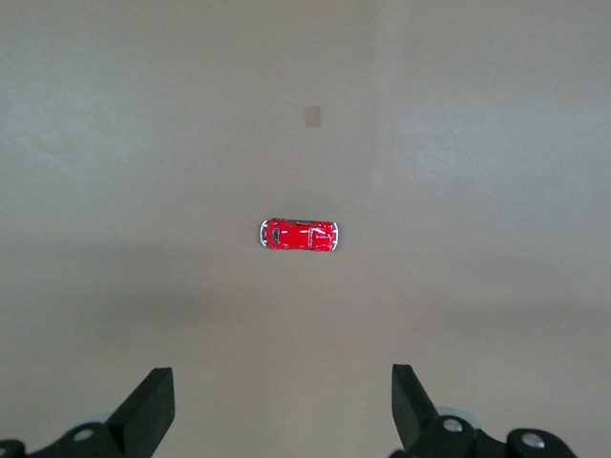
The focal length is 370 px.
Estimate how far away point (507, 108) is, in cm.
56.8
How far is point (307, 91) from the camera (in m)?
0.55
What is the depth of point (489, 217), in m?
0.59
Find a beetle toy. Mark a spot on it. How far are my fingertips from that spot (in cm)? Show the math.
Where the fingertips would meet: pixel (285, 372), depth: about 16.4 cm
Beetle toy: pixel (298, 234), depth: about 54.9 cm
Forward = object depth - fingertip depth = 54.9 - 16.4 = 38.5 cm
Right of the fingertips: about -0.5 cm
Down from the fingertips: about -6.1 cm
Total distance = sqrt(forward^2 + right^2 + down^2) = sqrt(38.5^2 + (-0.5)^2 + (-6.1)^2) = 39.0 cm
